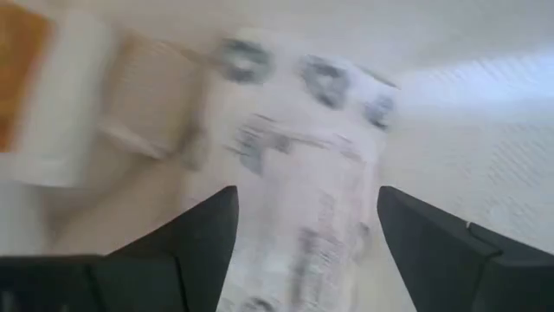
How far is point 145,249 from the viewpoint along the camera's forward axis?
0.06 meters

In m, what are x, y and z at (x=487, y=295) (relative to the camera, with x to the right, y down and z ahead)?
(0.045, 0.030, 0.059)

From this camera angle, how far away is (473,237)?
6.8 centimetres

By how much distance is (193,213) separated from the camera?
8.2cm

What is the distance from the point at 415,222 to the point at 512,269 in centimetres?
2.9

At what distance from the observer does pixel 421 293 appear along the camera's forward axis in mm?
81

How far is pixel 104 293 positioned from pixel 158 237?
0.074 feet

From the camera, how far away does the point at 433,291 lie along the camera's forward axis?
76 mm

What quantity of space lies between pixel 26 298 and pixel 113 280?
0.01 metres

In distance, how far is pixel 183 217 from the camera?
0.256ft

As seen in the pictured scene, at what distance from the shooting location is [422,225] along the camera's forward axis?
8.0cm

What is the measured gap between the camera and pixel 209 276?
0.09 metres

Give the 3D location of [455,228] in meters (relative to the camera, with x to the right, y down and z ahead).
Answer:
(0.046, 0.019, 0.072)

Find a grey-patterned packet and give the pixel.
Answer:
[302, 165]

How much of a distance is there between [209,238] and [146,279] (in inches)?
1.23
